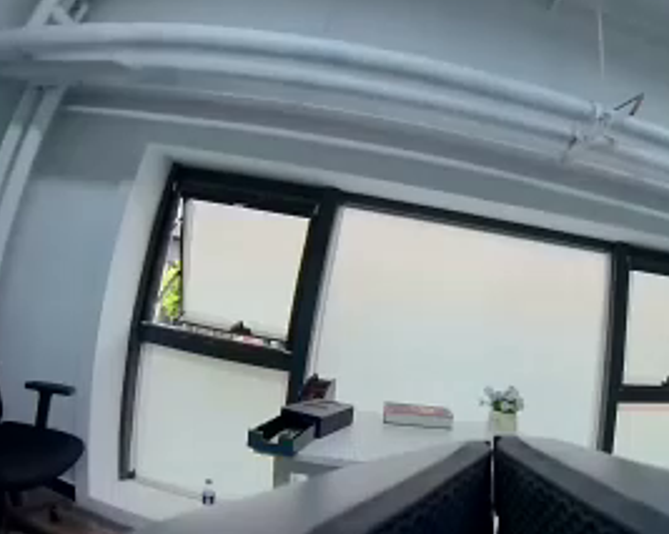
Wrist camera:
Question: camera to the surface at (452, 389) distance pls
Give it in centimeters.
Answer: The depth is 183.5 cm.

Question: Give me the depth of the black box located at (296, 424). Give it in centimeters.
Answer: I'd estimate 119.0 cm.

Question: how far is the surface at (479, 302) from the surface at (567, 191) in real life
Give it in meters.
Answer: It's about 0.742 m.

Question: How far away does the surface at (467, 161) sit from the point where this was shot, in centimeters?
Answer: 166.9 cm or so.

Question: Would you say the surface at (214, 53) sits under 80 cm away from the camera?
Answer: No

